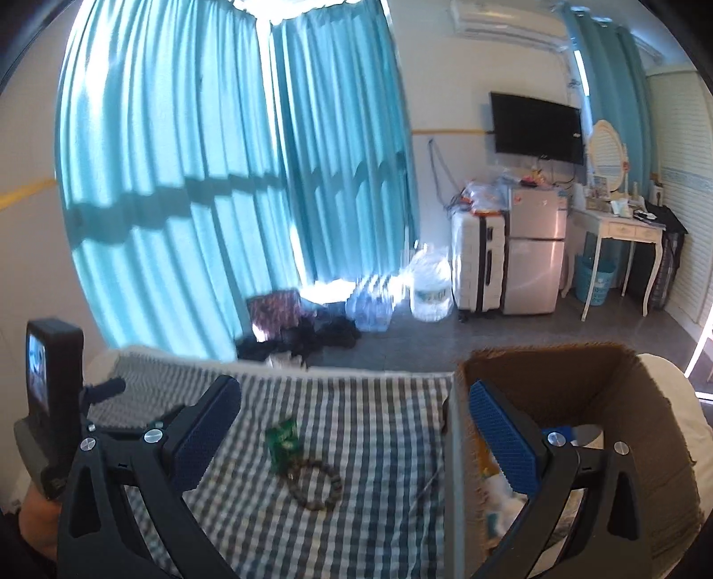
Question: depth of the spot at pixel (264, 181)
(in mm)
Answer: 1638

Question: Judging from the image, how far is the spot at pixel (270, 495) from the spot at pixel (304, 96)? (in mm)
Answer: 2202

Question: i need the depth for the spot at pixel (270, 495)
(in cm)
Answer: 27.2

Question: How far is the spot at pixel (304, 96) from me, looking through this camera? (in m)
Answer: 1.595

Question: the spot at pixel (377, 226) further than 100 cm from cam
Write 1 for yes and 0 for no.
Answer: 1

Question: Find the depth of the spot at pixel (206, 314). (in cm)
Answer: 114.2

